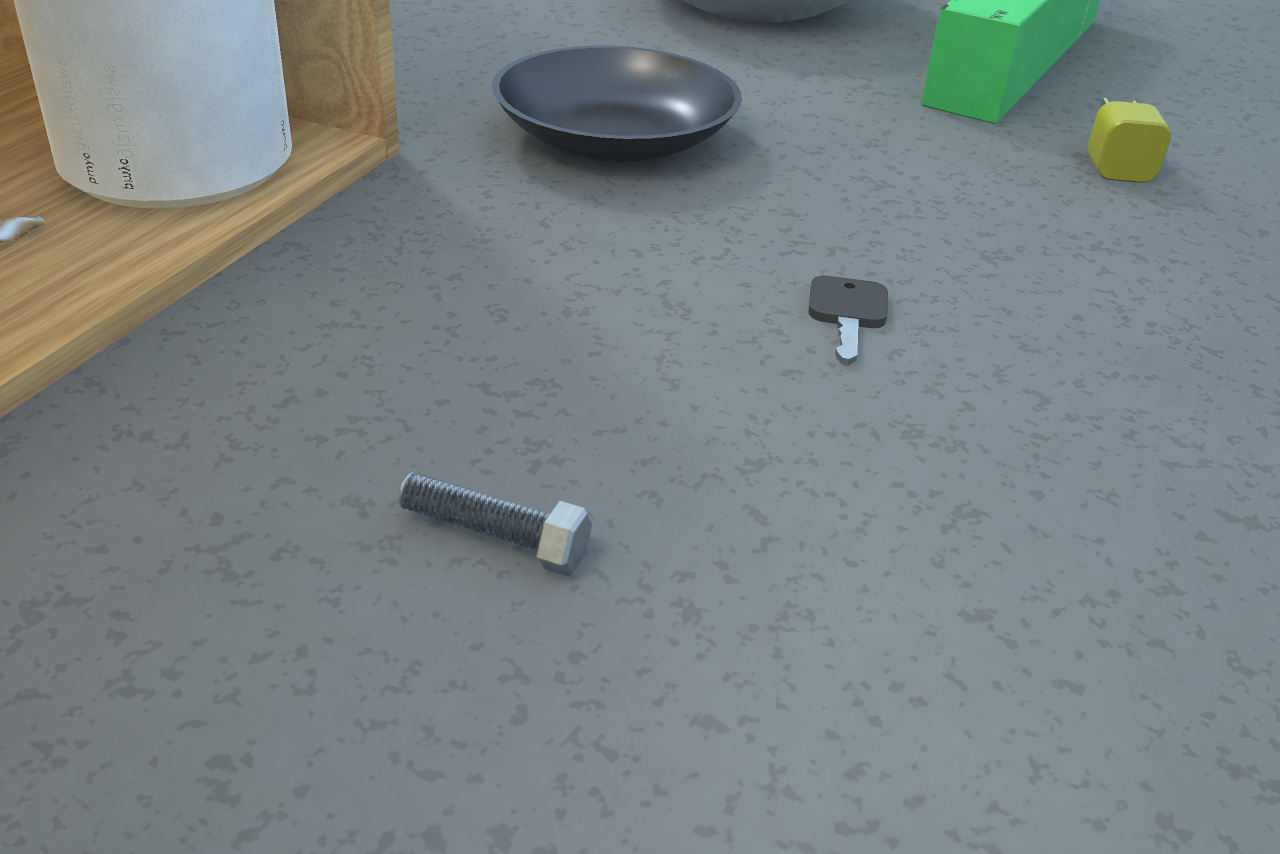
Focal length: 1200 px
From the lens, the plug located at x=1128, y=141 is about 50.4 cm away.
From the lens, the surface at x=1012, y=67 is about 54.9 cm away.
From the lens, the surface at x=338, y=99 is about 48.6 cm away.
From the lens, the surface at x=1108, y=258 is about 45.7 cm away.
